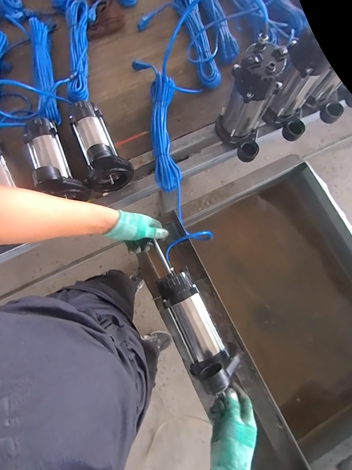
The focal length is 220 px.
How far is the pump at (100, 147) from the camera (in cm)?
57.8
